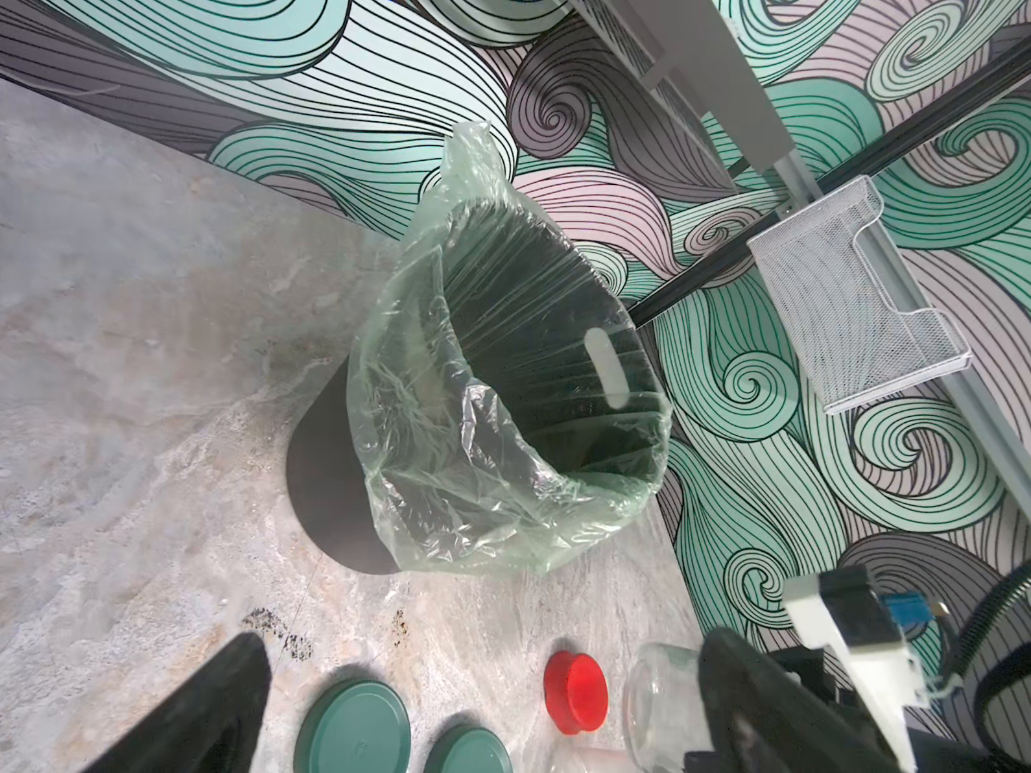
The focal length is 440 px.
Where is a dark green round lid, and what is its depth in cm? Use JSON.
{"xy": [355, 727], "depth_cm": 32.5}
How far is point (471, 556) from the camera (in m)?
0.234
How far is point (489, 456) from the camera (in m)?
0.198
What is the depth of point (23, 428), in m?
0.282
